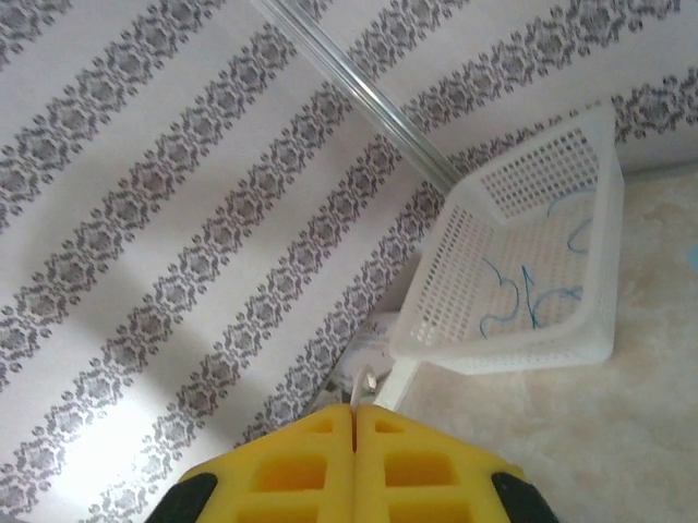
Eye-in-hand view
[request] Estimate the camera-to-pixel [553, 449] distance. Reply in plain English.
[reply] Roughly 16.0 inches.
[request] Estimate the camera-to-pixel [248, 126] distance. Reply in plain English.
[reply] Roughly 28.4 inches.
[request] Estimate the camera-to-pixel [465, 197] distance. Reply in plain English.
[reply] Roughly 27.2 inches.
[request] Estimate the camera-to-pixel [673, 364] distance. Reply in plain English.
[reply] Roughly 14.7 inches.
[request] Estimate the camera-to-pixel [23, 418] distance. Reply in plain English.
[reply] Roughly 23.8 inches.
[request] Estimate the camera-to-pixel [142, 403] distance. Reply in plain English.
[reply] Roughly 26.2 inches.
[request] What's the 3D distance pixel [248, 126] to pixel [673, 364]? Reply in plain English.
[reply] My estimate is 25.9 inches.
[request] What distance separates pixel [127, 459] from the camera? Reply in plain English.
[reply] About 25.9 inches from the camera.
